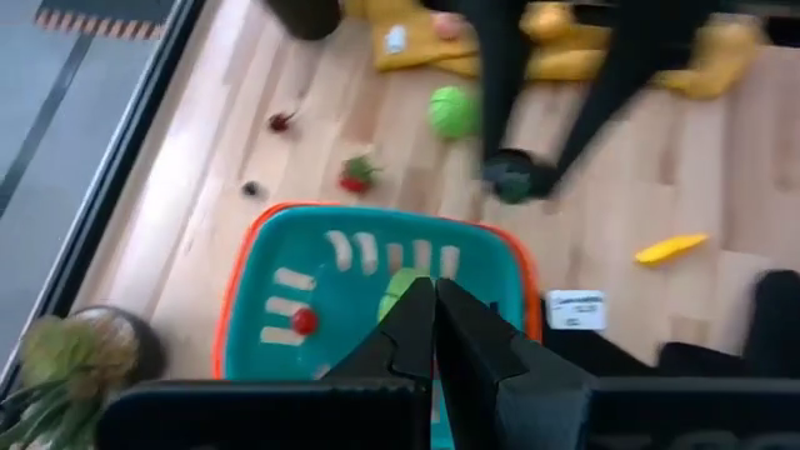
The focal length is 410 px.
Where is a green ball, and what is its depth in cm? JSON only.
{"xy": [451, 111], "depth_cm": 40.9}
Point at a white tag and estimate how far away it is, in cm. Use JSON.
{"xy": [576, 306], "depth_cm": 37.3}
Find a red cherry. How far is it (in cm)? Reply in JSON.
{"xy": [304, 319], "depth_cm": 38.2}
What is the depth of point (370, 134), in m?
0.453
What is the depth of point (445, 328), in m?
0.087
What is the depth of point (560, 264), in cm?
39.0
